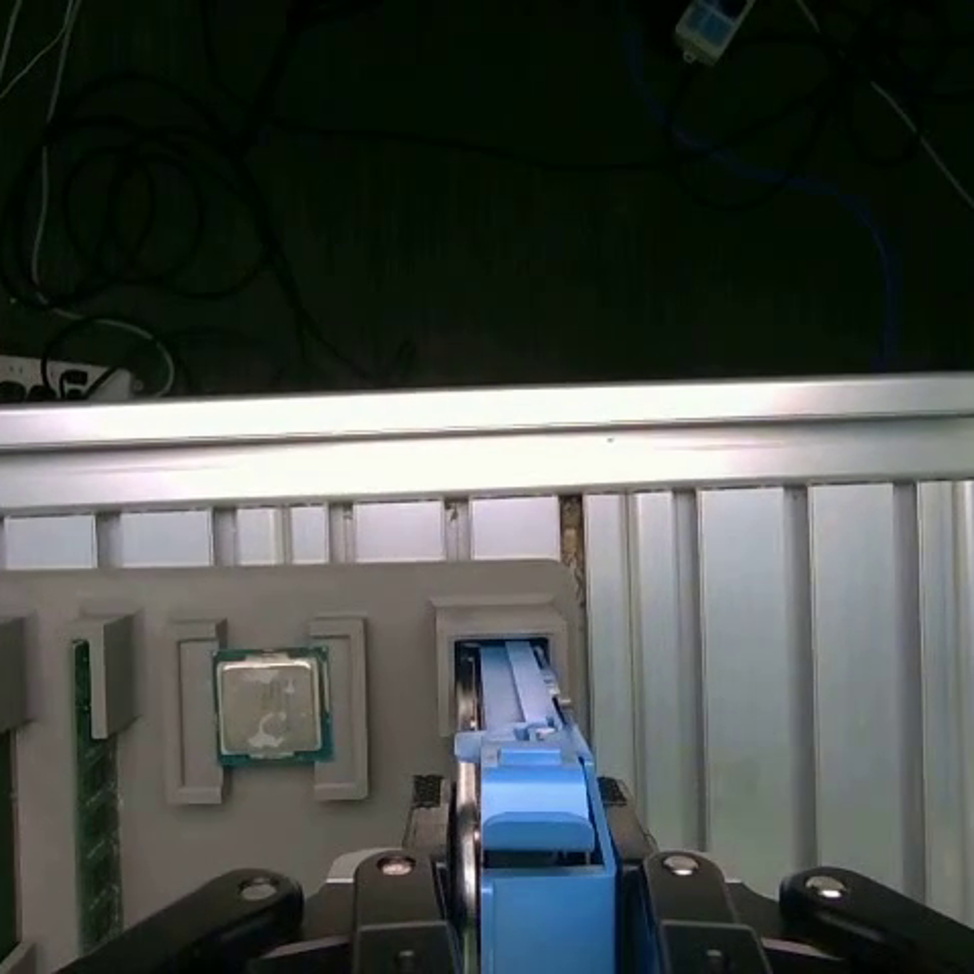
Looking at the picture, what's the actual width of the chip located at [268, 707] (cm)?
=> Just about 3.6 cm.
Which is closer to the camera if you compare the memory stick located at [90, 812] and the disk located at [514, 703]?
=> Closer: the disk
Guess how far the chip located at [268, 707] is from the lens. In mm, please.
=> 254 mm from the camera.
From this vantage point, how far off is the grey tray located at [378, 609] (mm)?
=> Approximately 266 mm.
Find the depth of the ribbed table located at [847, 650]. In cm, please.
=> It's 28.2 cm away.
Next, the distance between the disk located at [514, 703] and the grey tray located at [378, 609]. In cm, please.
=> The distance is about 10.1 cm.
